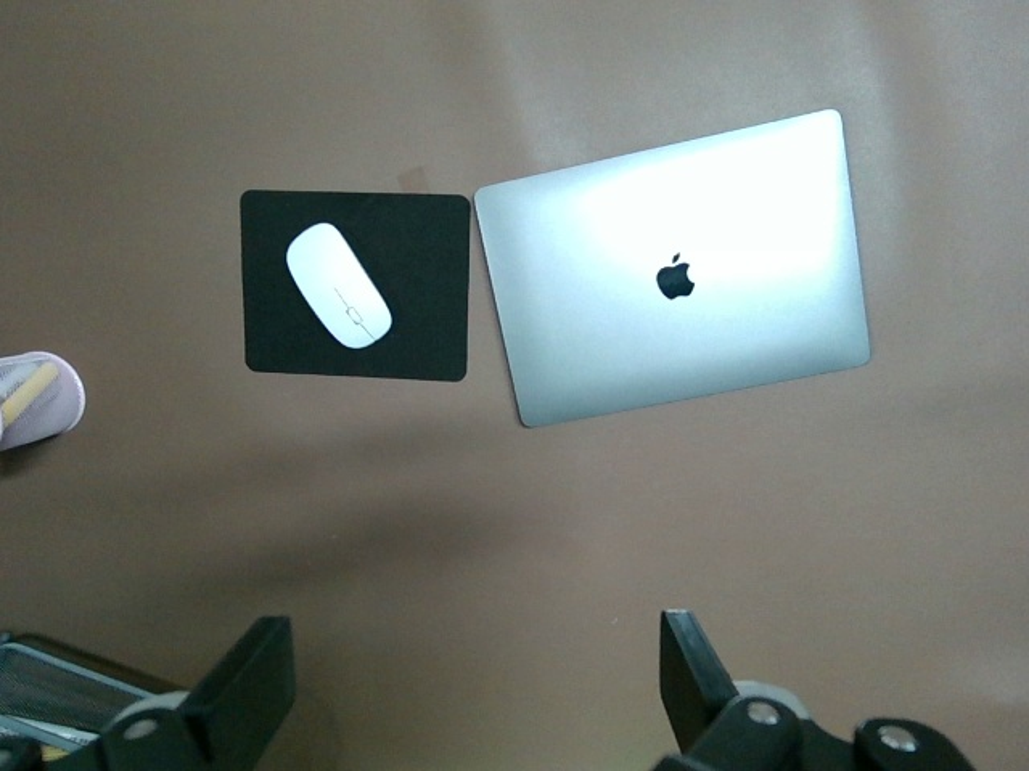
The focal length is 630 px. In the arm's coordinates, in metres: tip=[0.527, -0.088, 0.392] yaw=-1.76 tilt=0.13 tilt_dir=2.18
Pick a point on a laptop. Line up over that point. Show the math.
Laptop: at (677, 272)
Spot straight below the gripper: (549, 381)
Error right in the image: about 0.110 m
Error up in the image: about 0.092 m
Image right, in the arm's axes = (cos(yaw), sin(yaw)) = (cos(-1.76), sin(-1.76)) = (-0.188, -0.982)
Image up, in the arm's axes = (-sin(yaw), cos(yaw)) = (0.982, -0.188)
Move = error right * image right + error up * image up = 0.110 * (-0.188, -0.982) + 0.092 * (0.982, -0.188) = (0.070, -0.125) m
Target = tip + move = (0.527, -0.088) + (0.070, -0.125) = (0.597, -0.213) m
Length of the move = sqrt(0.070^2 + (-0.125)^2) = 0.143 m
Lined up before the move (within 0.02 m)? 0.143 >= 0.02, so no
